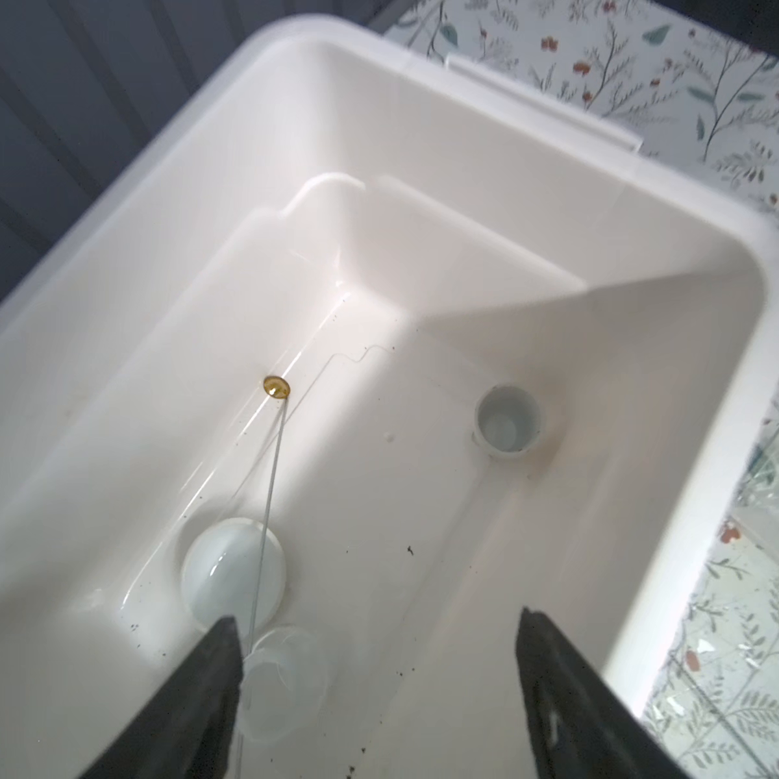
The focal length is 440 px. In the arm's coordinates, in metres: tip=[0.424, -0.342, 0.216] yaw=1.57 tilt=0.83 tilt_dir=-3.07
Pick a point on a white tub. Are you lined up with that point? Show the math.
White tub: pixel (754, 271)
Where the gripper would land, going straight down: (401, 590)
Offset right in the picture ≈ 0.126 m
Offset up in the picture ≈ 0.100 m
Picture right, in the arm's axes = (cos(yaw), sin(yaw)) = (cos(1.57), sin(1.57)) = (0.001, 1.000)
Picture up, in the arm's axes = (-sin(yaw), cos(yaw)) = (-1.000, 0.001)
Move = offset right × picture right + offset up × picture up = 0.126 × (0.001, 1.000) + 0.100 × (-1.000, 0.001) = (-0.100, 0.126) m
New position = tip + move = (0.424, -0.342) + (-0.100, 0.126) = (0.324, -0.216) m
Length of the move = √((-0.100)² + 0.126²) = 0.161 m
Lined up (within 0.02 m)? 0.161 ≥ 0.02, so no
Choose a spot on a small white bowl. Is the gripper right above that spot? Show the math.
Small white bowl: pixel (232, 584)
Where the gripper would land, going straight down: (401, 590)
Offset right in the picture ≈ -0.107 m
Offset up in the picture ≈ 0.005 m
Picture right, in the arm's axes = (cos(yaw), sin(yaw)) = (cos(1.57), sin(1.57)) = (0.001, 1.000)
Picture up, in the arm's axes = (-sin(yaw), cos(yaw)) = (-1.000, 0.001)
Move = offset right × picture right + offset up × picture up = -0.107 × (0.001, 1.000) + 0.005 × (-1.000, 0.001) = (-0.005, -0.107) m
New position = tip + move = (0.424, -0.342) + (-0.005, -0.107) = (0.419, -0.449) m
Length of the move = √((-0.005)² + (-0.107)²) = 0.107 m
Lined up (within 0.02 m)? 0.107 ≥ 0.02, so no
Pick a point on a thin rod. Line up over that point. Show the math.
Thin rod: pixel (271, 485)
Where the gripper would land, going straight down: (401, 590)
Offset right in the picture ≈ -0.088 m
Offset up in the picture ≈ 0.063 m
Picture right, in the arm's axes = (cos(yaw), sin(yaw)) = (cos(1.57), sin(1.57)) = (0.001, 1.000)
Picture up, in the arm's axes = (-sin(yaw), cos(yaw)) = (-1.000, 0.001)
Move = offset right × picture right + offset up × picture up = -0.088 × (0.001, 1.000) + 0.063 × (-1.000, 0.001) = (-0.063, -0.088) m
New position = tip + move = (0.424, -0.342) + (-0.063, -0.088) = (0.361, -0.430) m
Length of the move = √((-0.063)² + (-0.088)²) = 0.108 m
Lined up before the move (within 0.02 m)? 0.108 ≥ 0.02, so no
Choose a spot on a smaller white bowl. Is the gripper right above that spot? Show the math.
Smaller white bowl: pixel (509, 421)
Where the gripper would land, going straight down: (401, 590)
Offset right in the picture ≈ 0.077 m
Offset up in the picture ≈ 0.101 m
Picture right, in the arm's axes = (cos(yaw), sin(yaw)) = (cos(1.57), sin(1.57)) = (0.001, 1.000)
Picture up, in the arm's axes = (-sin(yaw), cos(yaw)) = (-1.000, 0.001)
Move = offset right × picture right + offset up × picture up = 0.077 × (0.001, 1.000) + 0.101 × (-1.000, 0.001) = (-0.101, 0.077) m
New position = tip + move = (0.424, -0.342) + (-0.101, 0.077) = (0.323, -0.265) m
Length of the move = √((-0.101)² + 0.077²) = 0.127 m
Lined up (within 0.02 m)? 0.127 ≥ 0.02, so no
